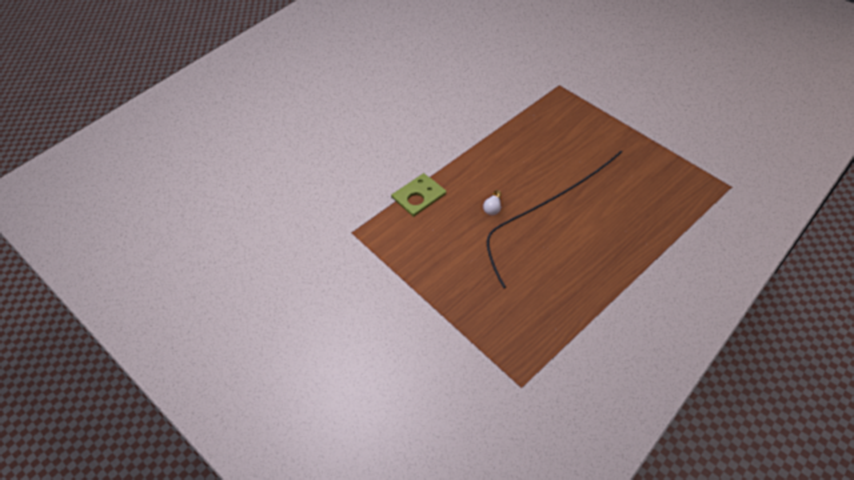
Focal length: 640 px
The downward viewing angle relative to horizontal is 53 degrees.
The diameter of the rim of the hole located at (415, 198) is 2.8 cm.
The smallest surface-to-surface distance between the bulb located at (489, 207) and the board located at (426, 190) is 6.9 cm.
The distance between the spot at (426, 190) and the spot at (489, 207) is 11.2 cm.
